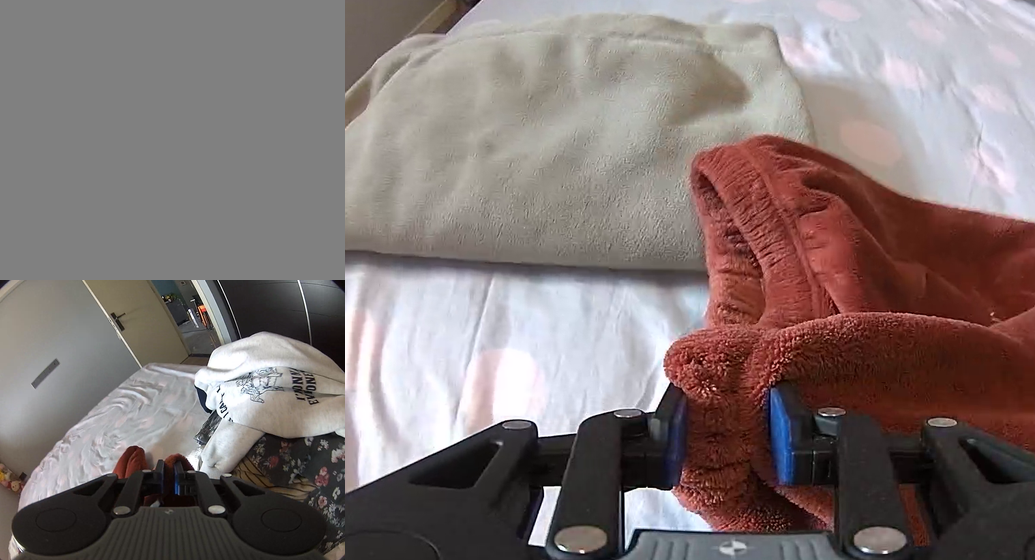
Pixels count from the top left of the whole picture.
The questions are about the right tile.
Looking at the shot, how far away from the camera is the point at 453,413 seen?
324mm

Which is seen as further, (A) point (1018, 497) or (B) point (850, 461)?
(B) point (850, 461)

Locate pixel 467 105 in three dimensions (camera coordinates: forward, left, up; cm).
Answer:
(41.6, 20.6, 15.8)

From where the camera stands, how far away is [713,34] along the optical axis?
50.1 cm

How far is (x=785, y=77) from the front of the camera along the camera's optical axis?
45.4 centimetres

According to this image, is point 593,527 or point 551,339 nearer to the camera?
point 593,527

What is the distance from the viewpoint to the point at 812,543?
61mm

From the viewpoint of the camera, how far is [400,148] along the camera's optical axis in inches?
15.19

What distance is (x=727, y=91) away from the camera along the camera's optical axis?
444mm

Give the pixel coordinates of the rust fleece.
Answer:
(968,293)

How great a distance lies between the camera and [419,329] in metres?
0.361

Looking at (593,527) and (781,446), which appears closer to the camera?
(593,527)

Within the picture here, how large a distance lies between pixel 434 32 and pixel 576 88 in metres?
1.595

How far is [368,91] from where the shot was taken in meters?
0.459

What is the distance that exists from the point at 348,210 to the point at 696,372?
0.385 metres

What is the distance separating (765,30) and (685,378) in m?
0.483

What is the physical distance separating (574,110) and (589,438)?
37.7 centimetres

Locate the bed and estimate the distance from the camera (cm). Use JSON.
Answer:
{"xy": [389, 347], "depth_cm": 34.9}

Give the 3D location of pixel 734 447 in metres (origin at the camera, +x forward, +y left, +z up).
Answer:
(0.132, -0.012, -0.045)
